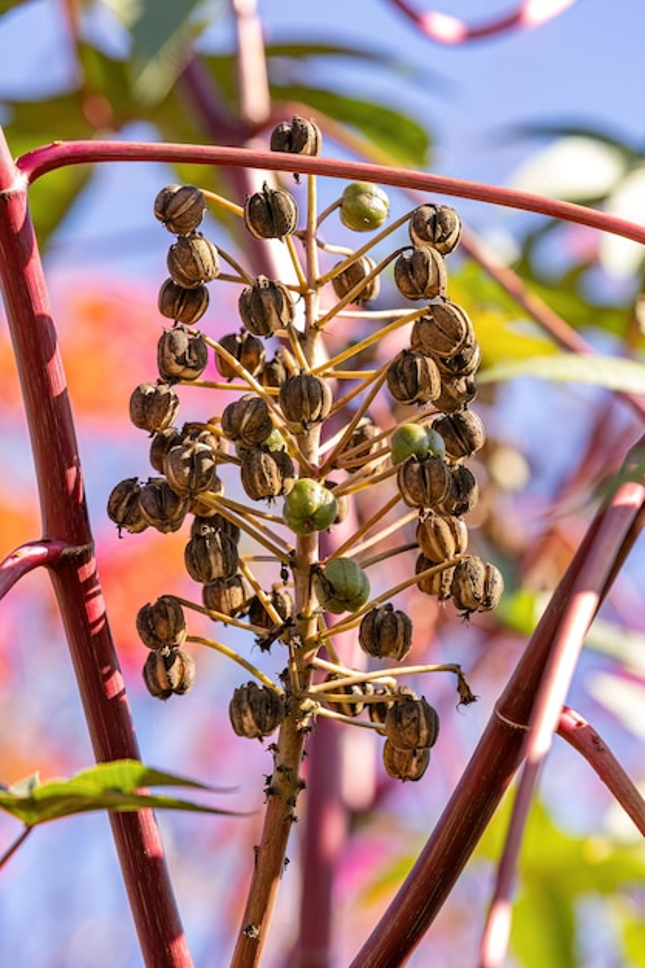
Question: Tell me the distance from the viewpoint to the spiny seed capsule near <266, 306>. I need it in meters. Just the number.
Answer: 0.634

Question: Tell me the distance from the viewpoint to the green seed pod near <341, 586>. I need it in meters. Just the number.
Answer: 0.618

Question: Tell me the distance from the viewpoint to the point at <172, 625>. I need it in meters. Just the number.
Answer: 0.635

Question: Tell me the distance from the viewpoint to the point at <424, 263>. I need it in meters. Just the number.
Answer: 0.635

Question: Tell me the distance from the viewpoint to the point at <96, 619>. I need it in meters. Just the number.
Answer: 0.633

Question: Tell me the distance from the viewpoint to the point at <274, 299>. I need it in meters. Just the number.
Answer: 0.635

